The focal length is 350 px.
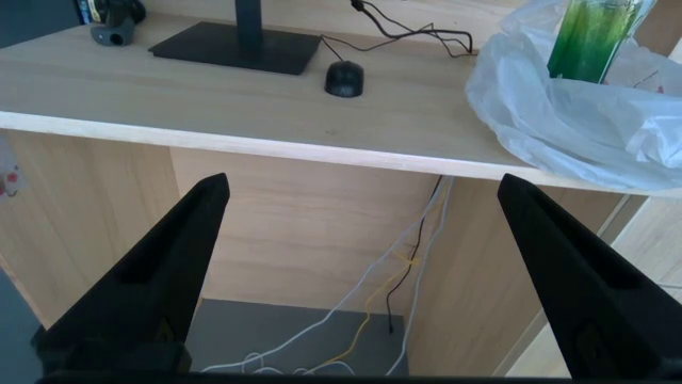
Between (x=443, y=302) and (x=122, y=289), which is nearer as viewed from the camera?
(x=122, y=289)

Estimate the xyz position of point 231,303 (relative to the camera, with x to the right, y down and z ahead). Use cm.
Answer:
(-37.8, 36.3, 117.9)

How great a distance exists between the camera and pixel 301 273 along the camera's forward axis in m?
1.098

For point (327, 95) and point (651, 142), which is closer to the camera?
point (651, 142)

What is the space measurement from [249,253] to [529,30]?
0.895 meters

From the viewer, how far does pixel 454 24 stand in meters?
0.693

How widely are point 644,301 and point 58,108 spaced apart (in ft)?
1.498

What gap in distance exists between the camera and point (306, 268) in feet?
3.540

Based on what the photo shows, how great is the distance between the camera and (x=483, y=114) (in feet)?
1.201

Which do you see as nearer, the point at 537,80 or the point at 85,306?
the point at 85,306

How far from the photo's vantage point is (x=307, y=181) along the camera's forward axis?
2.880 feet

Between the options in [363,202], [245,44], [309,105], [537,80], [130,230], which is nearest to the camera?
[537,80]

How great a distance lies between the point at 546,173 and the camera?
32.6cm

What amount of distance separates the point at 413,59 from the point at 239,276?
87.8cm

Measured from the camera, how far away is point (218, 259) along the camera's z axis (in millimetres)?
1090

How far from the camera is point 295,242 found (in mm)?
1013

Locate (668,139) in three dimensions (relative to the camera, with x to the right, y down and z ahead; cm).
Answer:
(23.1, -4.2, 24.1)

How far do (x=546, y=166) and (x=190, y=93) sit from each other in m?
0.376

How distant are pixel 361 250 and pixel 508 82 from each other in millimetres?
736

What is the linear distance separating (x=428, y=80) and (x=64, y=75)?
1.498 ft

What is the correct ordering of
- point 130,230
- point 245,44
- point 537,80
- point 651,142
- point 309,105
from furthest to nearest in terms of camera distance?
1. point 130,230
2. point 245,44
3. point 309,105
4. point 537,80
5. point 651,142

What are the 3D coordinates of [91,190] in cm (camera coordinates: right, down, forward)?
(-42.9, -1.3, 58.3)

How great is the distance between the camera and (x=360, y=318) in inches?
45.12
